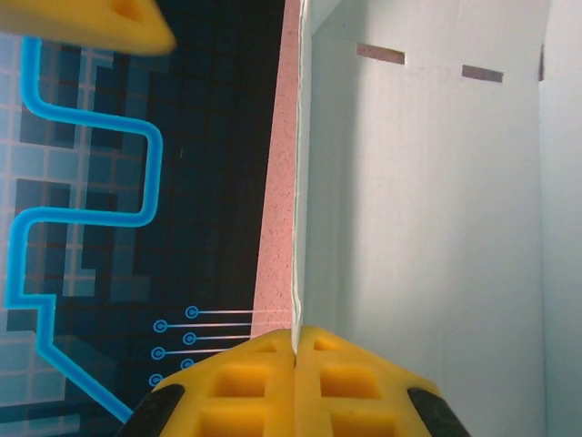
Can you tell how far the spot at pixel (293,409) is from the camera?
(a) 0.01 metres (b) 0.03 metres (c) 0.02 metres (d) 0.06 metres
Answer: (d)
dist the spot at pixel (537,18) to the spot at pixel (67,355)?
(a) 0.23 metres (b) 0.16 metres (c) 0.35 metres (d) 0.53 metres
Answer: (d)
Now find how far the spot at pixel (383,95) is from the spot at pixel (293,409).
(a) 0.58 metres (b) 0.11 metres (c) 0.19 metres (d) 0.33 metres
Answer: (b)
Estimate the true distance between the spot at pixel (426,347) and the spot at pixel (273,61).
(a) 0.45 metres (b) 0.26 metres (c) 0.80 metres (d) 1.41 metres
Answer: (a)
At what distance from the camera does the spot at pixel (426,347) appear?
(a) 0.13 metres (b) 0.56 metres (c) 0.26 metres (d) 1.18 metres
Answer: (a)
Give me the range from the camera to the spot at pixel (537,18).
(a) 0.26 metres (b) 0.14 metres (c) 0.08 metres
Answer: (b)
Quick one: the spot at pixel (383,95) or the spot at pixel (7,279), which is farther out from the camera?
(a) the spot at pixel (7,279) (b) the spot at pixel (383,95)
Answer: (a)
